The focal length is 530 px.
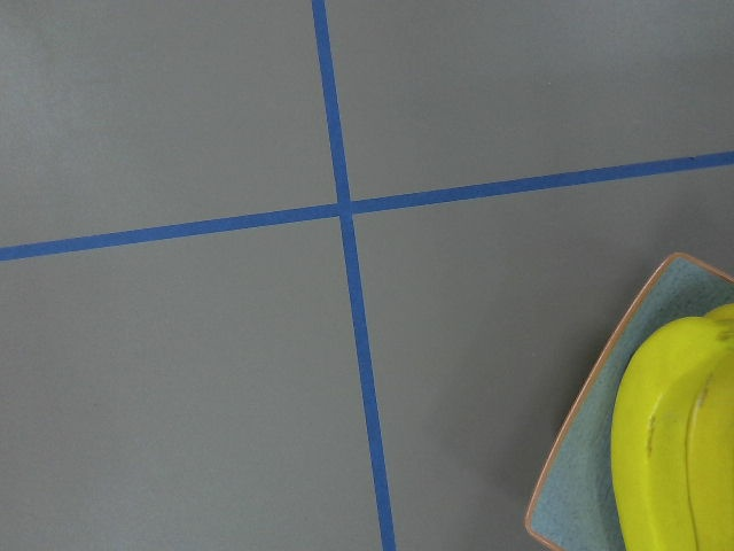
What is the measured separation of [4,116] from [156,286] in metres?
0.184

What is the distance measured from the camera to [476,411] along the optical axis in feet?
1.333

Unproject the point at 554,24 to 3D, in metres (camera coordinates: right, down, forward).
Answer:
(0.146, -0.197, 0.415)

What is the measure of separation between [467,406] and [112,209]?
31.5 centimetres

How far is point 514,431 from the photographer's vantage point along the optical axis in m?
0.405

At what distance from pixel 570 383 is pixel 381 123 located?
0.812ft

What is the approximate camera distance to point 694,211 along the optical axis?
16.06 inches

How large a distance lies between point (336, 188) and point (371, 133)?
0.051 m

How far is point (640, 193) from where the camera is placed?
0.409 m

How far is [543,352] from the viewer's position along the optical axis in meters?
0.407

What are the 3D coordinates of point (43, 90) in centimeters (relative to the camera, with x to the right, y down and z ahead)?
(-25.7, -14.9, 42.1)

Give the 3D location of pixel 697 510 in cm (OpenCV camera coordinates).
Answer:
(20.9, 14.7, 33.5)

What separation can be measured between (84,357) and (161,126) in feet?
0.622

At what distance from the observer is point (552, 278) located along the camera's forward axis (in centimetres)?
40.9

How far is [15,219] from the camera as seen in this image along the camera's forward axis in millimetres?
418

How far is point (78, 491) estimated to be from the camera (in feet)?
1.345

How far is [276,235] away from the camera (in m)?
0.414

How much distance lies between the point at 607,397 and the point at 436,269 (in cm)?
14.8
